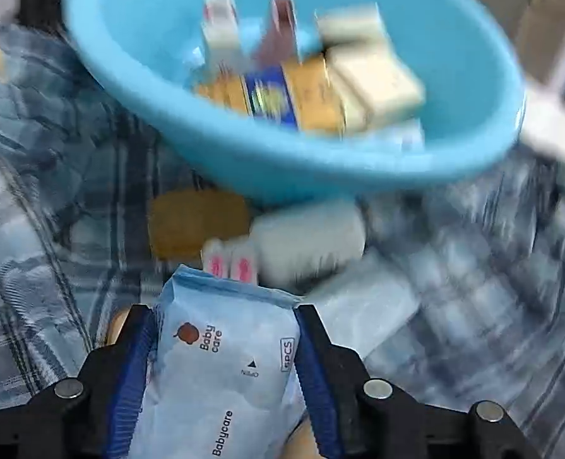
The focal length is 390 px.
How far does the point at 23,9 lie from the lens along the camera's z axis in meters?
0.645

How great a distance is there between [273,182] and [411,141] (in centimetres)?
9.9

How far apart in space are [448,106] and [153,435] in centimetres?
27.9

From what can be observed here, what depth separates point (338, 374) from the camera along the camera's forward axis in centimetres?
8.8

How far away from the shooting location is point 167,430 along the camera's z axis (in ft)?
0.325

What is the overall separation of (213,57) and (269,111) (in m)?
0.054

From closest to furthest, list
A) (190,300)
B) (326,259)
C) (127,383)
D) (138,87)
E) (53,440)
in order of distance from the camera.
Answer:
(53,440) < (127,383) < (190,300) < (138,87) < (326,259)

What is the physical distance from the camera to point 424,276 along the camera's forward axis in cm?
24.4

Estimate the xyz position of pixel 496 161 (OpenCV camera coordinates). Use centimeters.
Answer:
(11.0, -3.2, 17.3)

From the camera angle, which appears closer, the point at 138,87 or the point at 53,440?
the point at 53,440

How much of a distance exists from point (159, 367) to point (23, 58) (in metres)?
0.230

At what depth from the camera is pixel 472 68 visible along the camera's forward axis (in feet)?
0.814

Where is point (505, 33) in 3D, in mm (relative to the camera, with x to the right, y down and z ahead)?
(1071, -865, 1407)

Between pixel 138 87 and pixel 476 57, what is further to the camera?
pixel 476 57

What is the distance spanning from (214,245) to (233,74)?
118 mm

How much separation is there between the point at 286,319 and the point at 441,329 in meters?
0.145

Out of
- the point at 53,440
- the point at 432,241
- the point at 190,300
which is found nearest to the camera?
the point at 53,440

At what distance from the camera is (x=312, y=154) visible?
143mm

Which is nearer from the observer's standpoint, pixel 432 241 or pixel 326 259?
pixel 326 259

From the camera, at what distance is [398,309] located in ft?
0.688

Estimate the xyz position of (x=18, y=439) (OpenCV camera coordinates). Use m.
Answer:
(-0.052, 0.045, 0.057)

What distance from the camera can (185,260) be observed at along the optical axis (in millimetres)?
218

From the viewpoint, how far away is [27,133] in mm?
193
